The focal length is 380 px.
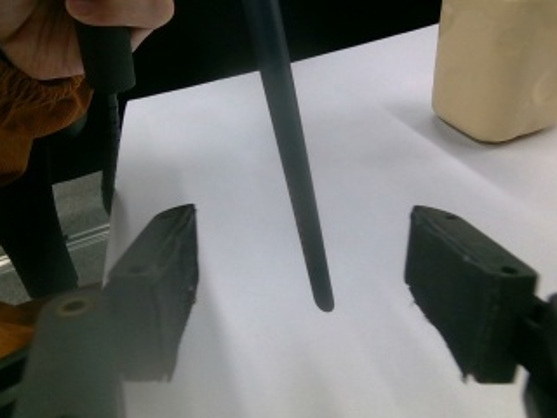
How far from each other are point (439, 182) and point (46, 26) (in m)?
0.266

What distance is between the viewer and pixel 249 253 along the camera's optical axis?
25.7 centimetres

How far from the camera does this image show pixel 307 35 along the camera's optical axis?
2.572 feet

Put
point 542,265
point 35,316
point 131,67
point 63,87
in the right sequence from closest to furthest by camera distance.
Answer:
1. point 131,67
2. point 542,265
3. point 63,87
4. point 35,316

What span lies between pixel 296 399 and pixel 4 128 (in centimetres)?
24.7

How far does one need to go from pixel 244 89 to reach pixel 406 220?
304mm

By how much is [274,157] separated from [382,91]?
159mm

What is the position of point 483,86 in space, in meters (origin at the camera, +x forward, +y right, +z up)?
(0.279, 0.150, 0.090)

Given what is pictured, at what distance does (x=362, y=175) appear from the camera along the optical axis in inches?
11.95

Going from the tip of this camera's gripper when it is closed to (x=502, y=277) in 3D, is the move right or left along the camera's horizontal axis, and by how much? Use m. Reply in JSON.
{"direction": "right", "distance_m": 0.035}

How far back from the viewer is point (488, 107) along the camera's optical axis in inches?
11.21

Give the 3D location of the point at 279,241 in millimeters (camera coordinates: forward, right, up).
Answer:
(261, 0, -22)

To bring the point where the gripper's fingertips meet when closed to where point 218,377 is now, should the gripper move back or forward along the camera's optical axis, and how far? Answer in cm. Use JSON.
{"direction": "forward", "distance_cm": 8.0}

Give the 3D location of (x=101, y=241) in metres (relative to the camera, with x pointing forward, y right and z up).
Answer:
(1.349, -0.639, -0.116)

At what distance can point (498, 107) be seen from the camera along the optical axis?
0.281 m

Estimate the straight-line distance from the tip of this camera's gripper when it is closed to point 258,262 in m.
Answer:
0.141

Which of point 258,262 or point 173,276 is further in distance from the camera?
point 258,262

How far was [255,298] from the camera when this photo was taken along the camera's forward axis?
0.227m

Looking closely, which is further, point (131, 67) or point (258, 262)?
point (258, 262)

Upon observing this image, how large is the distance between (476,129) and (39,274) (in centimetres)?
50.7

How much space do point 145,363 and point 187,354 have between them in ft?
0.470

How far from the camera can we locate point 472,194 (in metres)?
0.268

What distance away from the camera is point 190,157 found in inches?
14.58

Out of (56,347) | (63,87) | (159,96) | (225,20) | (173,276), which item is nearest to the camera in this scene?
(56,347)

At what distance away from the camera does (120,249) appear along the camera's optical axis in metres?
0.279

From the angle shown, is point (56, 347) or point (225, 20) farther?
point (225, 20)

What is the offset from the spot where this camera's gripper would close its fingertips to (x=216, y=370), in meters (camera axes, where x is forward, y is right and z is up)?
(0.083, -0.038, -0.078)
